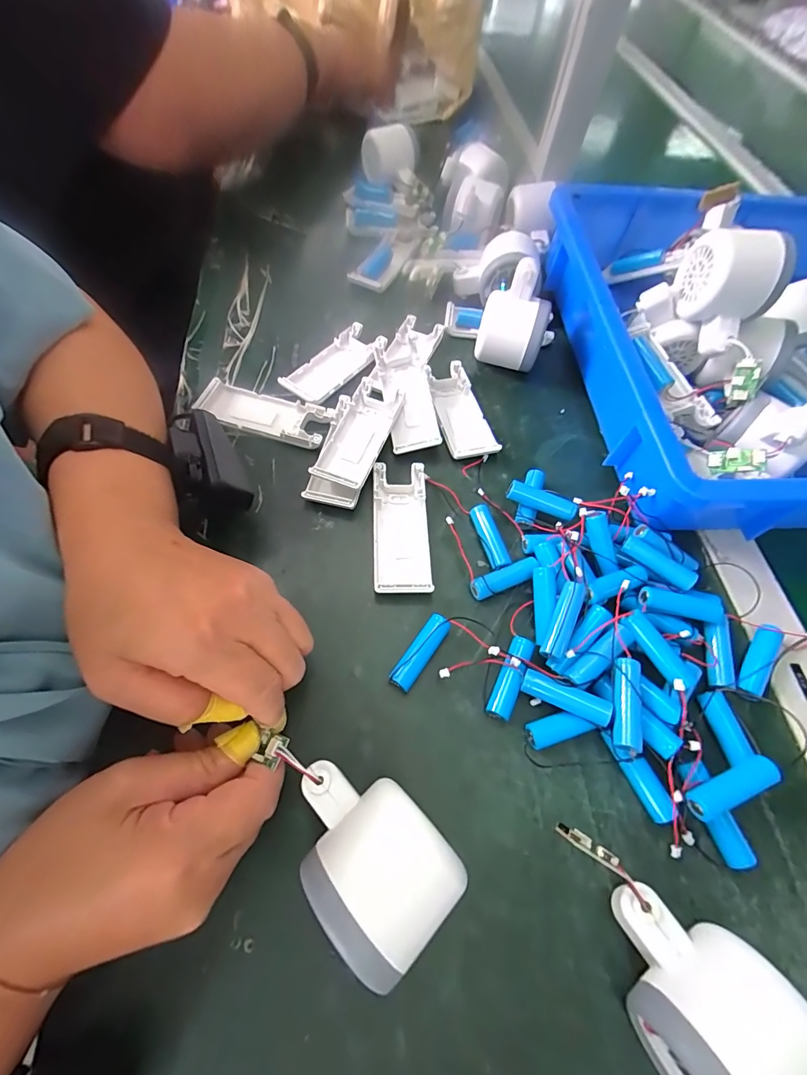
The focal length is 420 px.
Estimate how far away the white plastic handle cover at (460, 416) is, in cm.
36.3
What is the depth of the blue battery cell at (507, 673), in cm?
26.0
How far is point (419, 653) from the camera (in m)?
0.26
